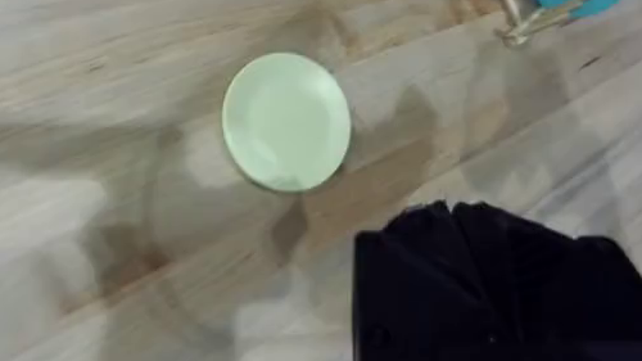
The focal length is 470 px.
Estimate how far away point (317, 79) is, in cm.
40.3
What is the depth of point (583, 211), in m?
0.597
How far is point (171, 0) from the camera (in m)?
0.354
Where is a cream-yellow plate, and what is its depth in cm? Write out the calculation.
Location: (285, 113)
Endpoints: (286, 53), (286, 190)
Span in the image = 190 - 53 = 137 px
Physical span ~ 11.4 cm
Distance = focal length * physical span / span in the image = 470 * 11.4 / 137 = 39.1 cm
